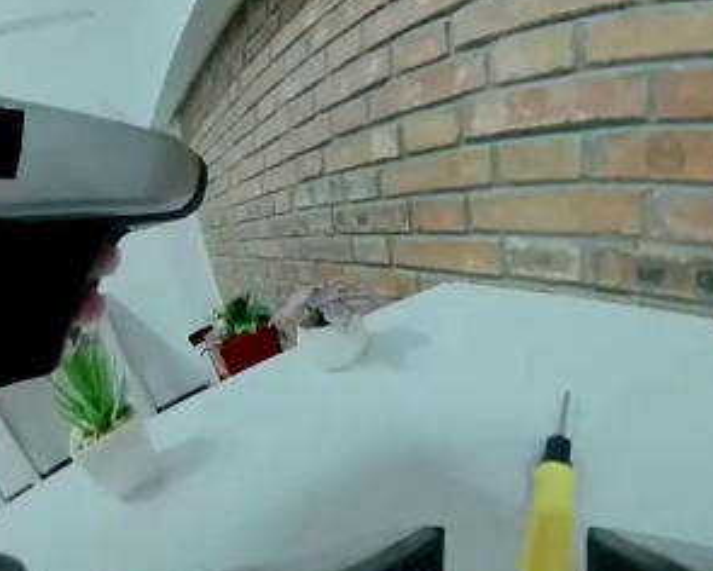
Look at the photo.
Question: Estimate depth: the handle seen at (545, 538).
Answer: Looks like 0.103 m.

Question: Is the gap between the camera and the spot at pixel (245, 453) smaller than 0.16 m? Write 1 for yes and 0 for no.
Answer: 0

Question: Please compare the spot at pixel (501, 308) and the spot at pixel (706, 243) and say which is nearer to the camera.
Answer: It looks like the spot at pixel (706, 243) is nearer.

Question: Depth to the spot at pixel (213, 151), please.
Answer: The camera is 1.379 m from the spot at pixel (213, 151).

